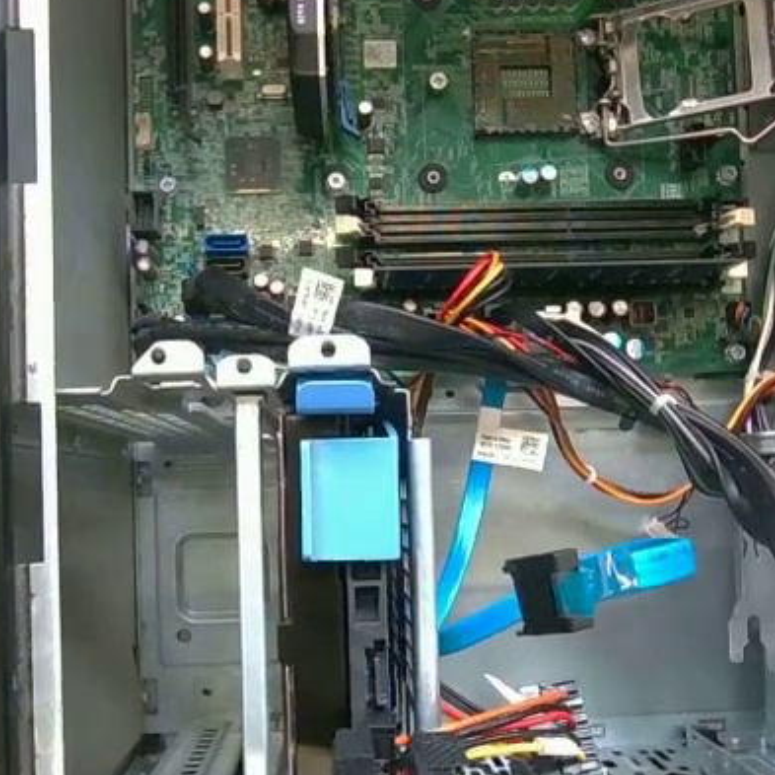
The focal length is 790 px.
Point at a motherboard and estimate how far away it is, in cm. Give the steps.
Position in the image: (369, 135)
Edges: (131, 180), (742, 180)
Apparent span = 742 − 131 = 611 px
True span ≈ 24.3 cm
Depth = focal length × true span / apparent span = 790 × 24.3 / 611 = 31.4 cm
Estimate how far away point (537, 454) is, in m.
0.27
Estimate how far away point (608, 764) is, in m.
0.30
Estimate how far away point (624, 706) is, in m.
0.32
